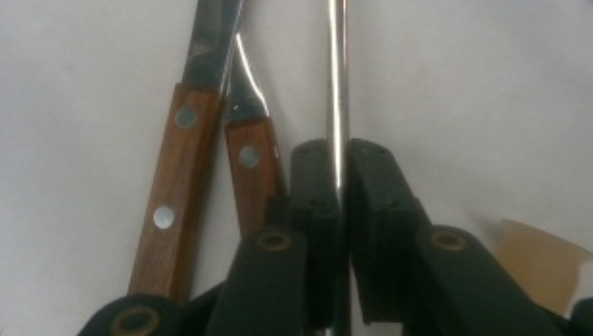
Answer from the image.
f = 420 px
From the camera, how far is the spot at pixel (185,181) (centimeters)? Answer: 11.4
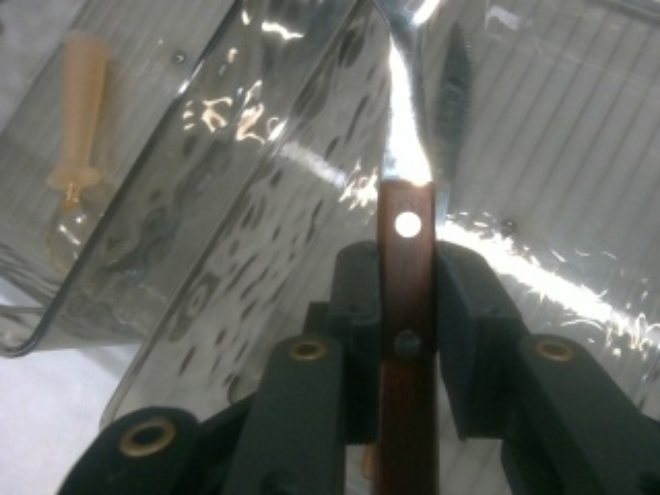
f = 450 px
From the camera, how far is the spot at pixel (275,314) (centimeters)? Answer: 20.7
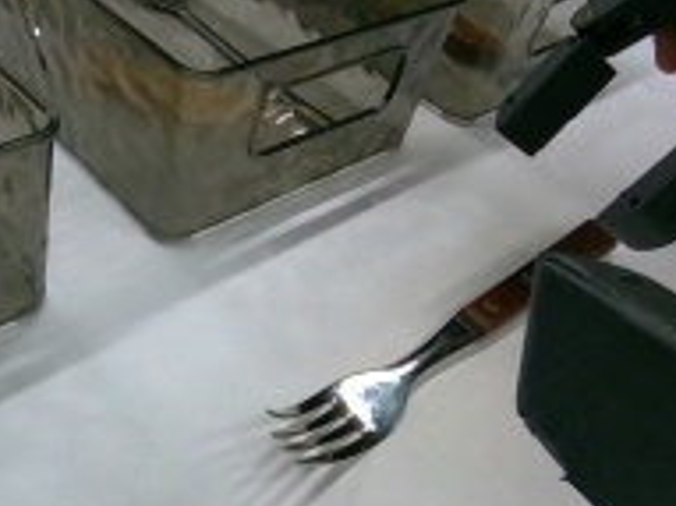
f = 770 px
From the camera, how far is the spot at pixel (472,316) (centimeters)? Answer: 30.1
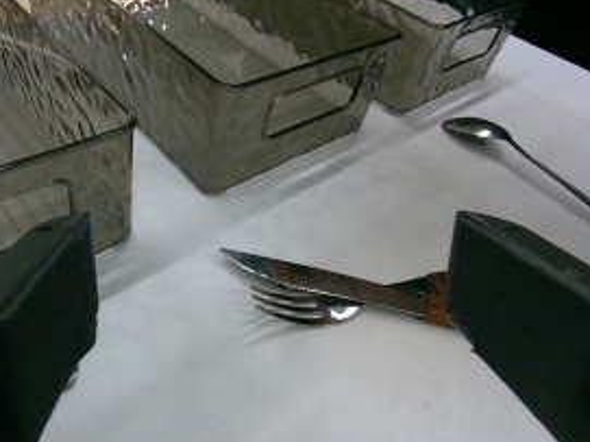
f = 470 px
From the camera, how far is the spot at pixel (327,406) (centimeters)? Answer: 21.1
